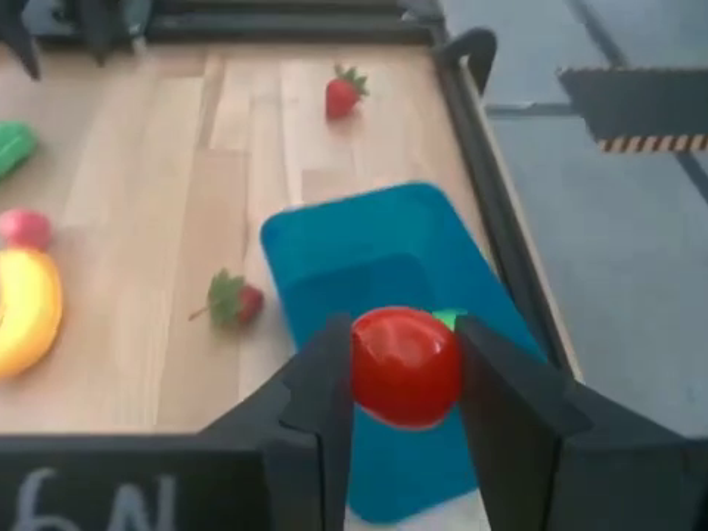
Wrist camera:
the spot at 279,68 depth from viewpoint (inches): 19.3
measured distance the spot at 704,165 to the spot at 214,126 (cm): 195.8
